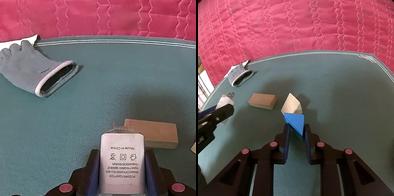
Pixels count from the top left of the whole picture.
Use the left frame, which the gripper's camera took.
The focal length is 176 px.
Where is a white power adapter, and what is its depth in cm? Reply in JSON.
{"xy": [121, 164], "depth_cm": 10.7}
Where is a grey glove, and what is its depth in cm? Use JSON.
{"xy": [31, 67], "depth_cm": 26.5}
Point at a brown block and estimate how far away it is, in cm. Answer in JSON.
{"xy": [158, 134], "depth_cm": 18.7}
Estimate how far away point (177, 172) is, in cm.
17.0
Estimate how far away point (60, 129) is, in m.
0.202
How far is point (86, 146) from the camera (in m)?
0.188
